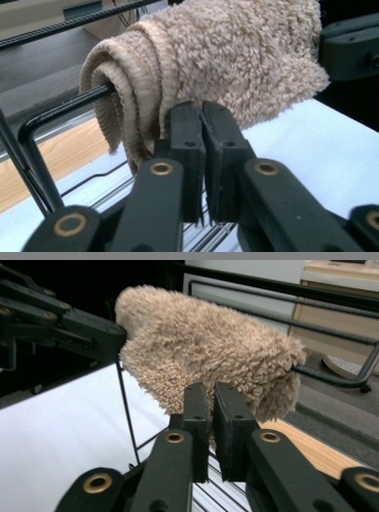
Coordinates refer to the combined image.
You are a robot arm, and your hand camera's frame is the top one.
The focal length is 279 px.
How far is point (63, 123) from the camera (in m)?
1.289
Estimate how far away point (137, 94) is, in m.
0.099
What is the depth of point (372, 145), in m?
0.447
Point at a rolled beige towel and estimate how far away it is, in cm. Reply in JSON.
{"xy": [218, 52], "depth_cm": 12.2}
